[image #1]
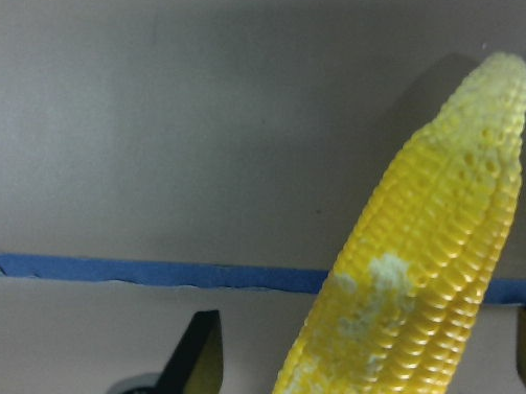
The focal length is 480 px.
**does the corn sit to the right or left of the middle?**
right

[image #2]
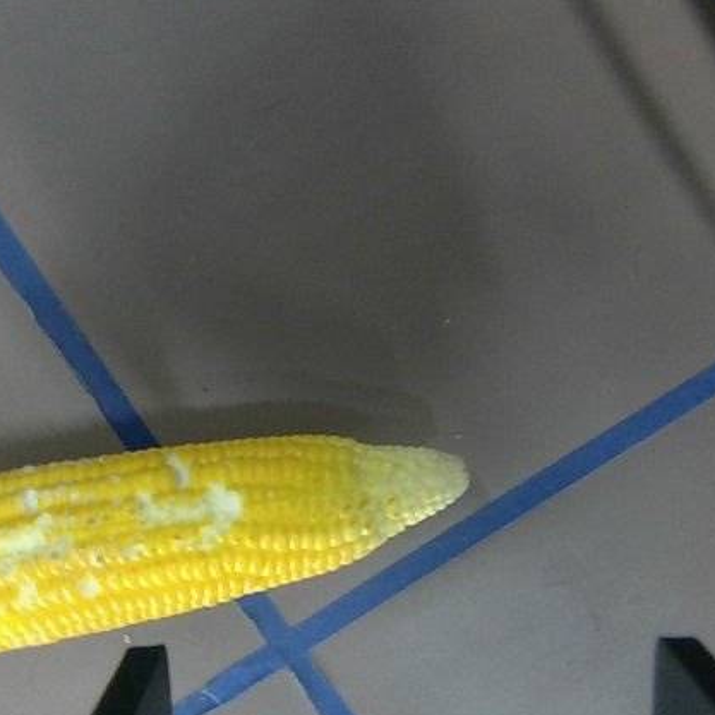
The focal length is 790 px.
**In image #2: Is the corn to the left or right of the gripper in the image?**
left

